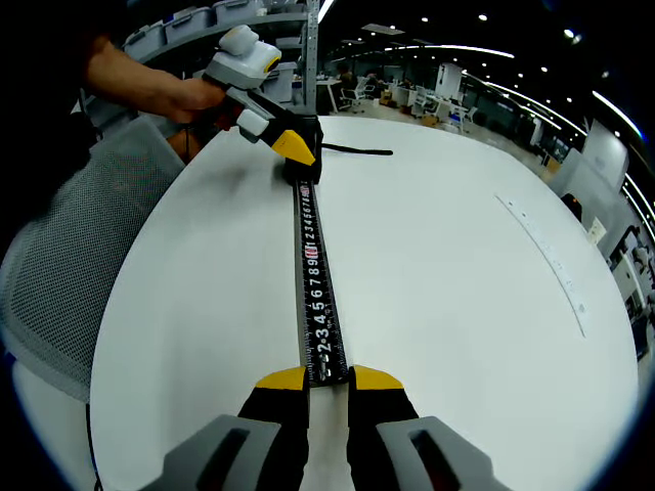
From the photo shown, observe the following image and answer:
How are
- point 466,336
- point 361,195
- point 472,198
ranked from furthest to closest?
point 472,198 → point 361,195 → point 466,336

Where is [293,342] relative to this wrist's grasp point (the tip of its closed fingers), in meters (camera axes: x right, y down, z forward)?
(-0.030, -0.007, 0.013)

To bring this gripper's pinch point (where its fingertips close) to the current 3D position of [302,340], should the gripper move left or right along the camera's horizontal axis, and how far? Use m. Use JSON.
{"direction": "left", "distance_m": 0.023}

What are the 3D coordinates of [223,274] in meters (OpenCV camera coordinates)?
(-0.092, 0.011, 0.170)

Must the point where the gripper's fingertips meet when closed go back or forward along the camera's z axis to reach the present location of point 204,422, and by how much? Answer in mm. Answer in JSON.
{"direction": "back", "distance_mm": 32}

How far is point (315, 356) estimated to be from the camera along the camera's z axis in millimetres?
116

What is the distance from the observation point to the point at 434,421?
5.1 centimetres

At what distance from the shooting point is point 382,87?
3.84 metres

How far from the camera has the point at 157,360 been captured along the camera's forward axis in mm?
113

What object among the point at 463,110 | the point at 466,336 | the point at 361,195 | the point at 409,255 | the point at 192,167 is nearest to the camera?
the point at 466,336

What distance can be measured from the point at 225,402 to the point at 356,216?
0.684 ft

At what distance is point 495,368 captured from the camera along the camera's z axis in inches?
4.87

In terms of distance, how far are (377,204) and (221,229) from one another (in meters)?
0.18

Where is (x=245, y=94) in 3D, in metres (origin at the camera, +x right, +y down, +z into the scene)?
(-0.096, -0.187, 0.174)

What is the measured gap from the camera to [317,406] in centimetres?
11.1

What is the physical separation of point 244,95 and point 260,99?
0.165ft

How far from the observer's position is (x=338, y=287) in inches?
6.66

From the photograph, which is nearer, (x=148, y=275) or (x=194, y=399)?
(x=194, y=399)

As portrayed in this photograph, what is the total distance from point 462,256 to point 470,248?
0.02 meters

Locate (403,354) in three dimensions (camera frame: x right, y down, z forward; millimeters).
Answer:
(51, 65, 136)

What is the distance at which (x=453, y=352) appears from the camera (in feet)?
0.45

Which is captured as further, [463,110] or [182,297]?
[463,110]

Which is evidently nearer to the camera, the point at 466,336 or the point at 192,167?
the point at 466,336

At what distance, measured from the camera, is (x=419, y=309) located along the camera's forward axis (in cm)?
16.0

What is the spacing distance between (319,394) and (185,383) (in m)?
0.10

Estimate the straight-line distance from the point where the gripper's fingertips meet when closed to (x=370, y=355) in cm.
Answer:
2.5

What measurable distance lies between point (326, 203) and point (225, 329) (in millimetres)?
170
